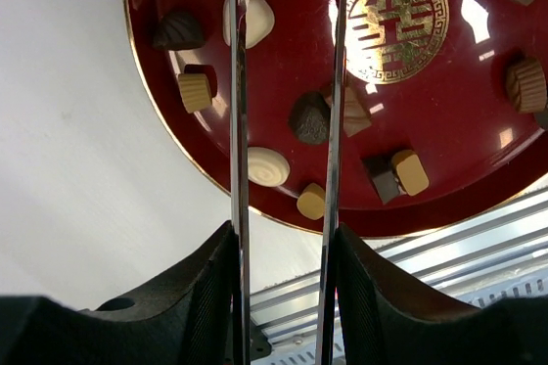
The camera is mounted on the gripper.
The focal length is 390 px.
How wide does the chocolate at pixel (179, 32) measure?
2.5 centimeters
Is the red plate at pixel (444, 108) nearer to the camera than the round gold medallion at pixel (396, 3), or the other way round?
the round gold medallion
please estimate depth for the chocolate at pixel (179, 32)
21.5 centimeters
